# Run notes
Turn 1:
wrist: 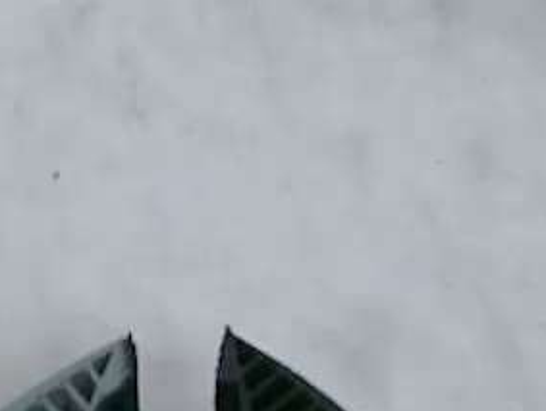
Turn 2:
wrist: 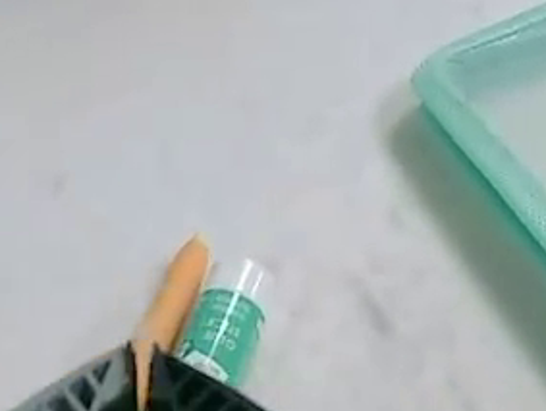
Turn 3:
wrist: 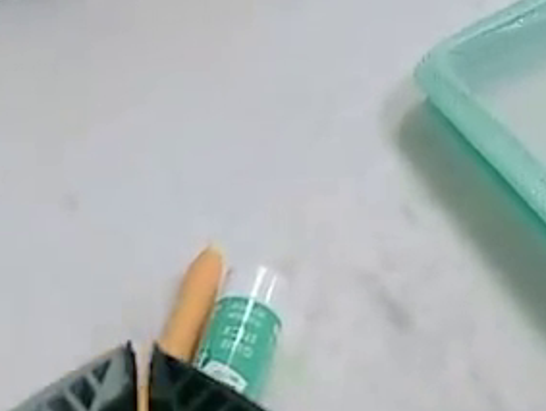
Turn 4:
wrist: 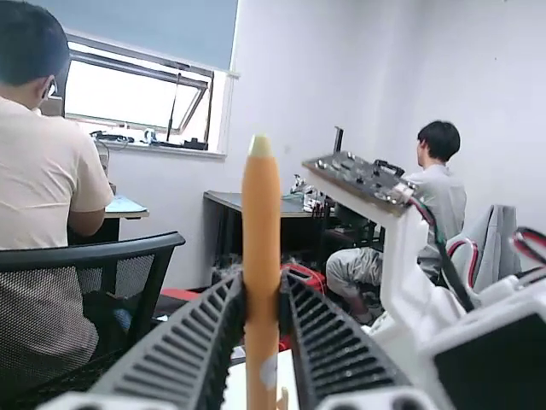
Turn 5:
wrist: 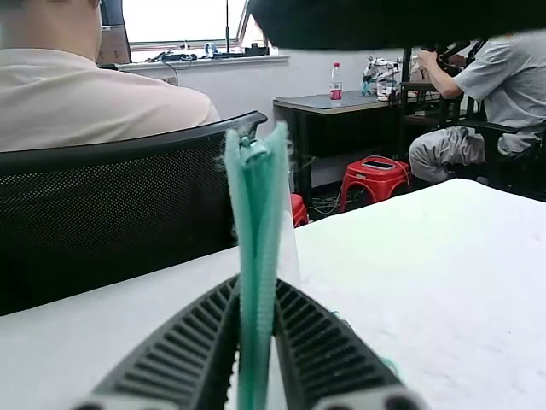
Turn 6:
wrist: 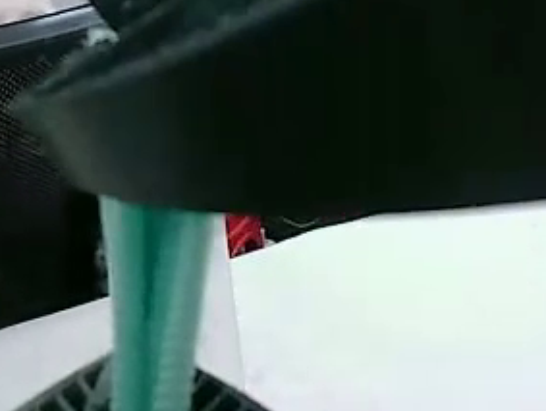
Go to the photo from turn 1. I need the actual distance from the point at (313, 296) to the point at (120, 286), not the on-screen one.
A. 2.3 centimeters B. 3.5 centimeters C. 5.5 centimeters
B
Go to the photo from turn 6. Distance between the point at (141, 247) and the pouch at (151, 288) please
0.5 centimeters.
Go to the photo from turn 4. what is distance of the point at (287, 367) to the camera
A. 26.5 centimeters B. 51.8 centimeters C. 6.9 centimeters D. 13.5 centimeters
B
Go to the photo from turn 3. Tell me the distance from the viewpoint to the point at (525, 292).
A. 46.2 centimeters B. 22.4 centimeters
B
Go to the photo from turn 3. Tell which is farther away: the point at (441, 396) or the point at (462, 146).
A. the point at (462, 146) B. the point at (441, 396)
A
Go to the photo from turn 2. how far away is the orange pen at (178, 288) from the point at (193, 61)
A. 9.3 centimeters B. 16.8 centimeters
A
